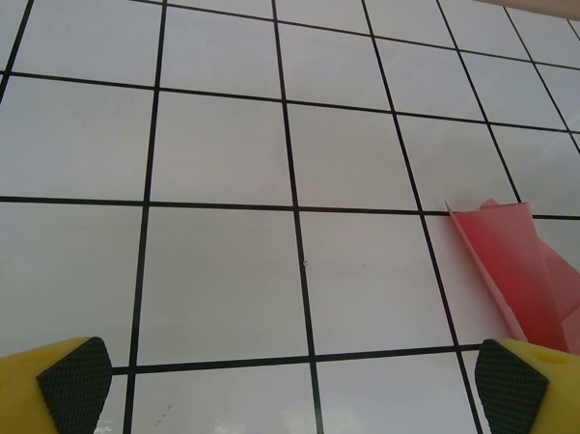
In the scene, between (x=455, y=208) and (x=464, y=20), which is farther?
(x=464, y=20)

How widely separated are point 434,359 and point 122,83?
292mm

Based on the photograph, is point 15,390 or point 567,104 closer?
point 15,390

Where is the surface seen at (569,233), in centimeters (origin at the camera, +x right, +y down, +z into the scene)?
(23.7, 1.4, 32.2)

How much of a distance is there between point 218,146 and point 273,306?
0.402 ft

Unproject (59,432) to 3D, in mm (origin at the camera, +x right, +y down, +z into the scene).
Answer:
(-46, 43, 75)

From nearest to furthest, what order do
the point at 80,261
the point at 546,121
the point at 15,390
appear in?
1. the point at 15,390
2. the point at 80,261
3. the point at 546,121

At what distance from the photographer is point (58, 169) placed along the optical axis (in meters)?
0.241

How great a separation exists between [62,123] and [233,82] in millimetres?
129

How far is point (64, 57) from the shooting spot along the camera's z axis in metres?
0.282

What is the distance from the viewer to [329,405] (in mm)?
215

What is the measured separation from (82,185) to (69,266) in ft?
0.178

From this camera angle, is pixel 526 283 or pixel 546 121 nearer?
pixel 526 283

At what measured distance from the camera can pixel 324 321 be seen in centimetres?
23.6

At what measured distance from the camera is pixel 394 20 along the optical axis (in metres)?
0.404

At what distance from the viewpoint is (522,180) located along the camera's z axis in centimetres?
33.7

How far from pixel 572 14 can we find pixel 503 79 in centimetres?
22.6

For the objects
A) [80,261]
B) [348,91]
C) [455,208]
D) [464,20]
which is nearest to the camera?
[80,261]

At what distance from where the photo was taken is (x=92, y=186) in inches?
9.47

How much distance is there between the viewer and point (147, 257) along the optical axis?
0.749 ft

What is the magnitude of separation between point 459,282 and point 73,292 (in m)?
0.250

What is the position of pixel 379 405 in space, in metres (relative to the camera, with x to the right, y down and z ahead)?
(0.052, 0.110, 0.221)

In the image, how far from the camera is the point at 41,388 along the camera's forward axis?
6.9cm
